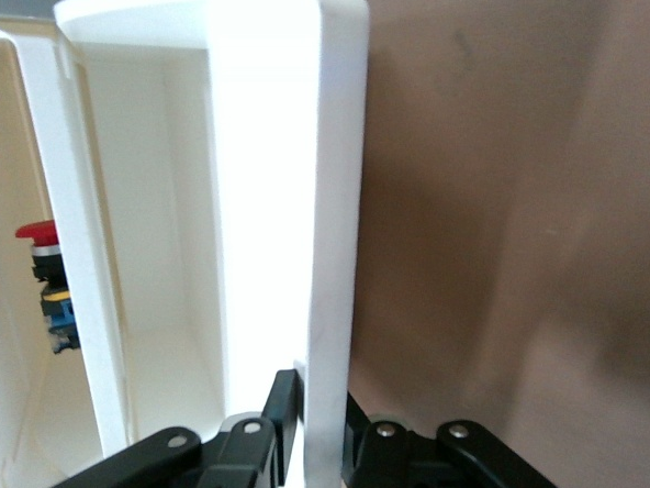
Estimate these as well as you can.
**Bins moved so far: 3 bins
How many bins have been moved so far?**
So far, 3 bins have been moved.

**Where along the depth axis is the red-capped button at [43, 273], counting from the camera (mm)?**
247 mm.

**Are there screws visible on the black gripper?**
Yes, there are.

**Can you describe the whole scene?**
A robot's black gripper is closed around the wall of a white bin on a brownish surface. The bin stands next to another pale compartment that holds a part with a red cap and black, yellow and blue sections below it. The rest of the view on the right is empty.

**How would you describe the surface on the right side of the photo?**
It is a plain brownish surface with soft, blurry patches of light and shadow.

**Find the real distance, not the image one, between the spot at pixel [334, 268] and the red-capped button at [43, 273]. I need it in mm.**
210 mm.

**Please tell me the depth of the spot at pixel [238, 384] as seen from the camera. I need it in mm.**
264 mm.

